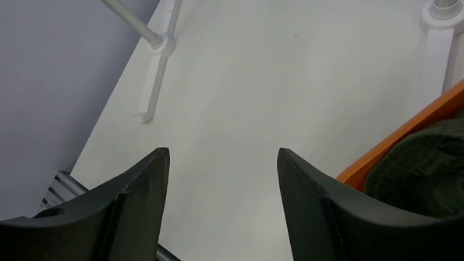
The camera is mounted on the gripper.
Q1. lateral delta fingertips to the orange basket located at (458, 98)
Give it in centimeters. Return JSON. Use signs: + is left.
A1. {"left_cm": -19.1}

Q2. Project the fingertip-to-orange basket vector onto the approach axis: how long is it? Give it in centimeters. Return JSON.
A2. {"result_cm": 8.8}

